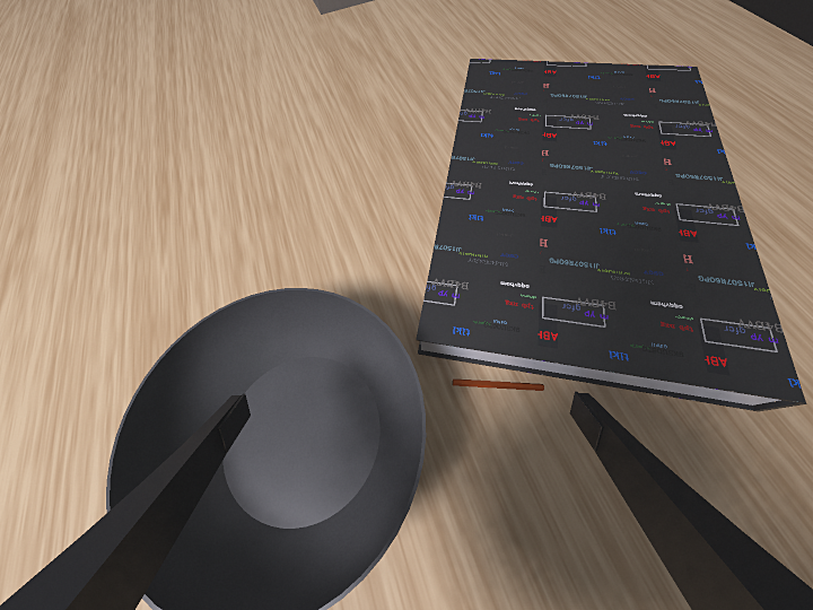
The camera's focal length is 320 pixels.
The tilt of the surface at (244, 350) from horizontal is 51 degrees.
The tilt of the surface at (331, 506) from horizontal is 0 degrees.
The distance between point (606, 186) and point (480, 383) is 12.0 centimetres.
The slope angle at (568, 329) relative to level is 0 degrees.
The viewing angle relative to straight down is 26 degrees.
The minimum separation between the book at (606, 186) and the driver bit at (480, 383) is 0.4 centimetres.
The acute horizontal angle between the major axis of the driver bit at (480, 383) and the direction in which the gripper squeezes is 4 degrees.
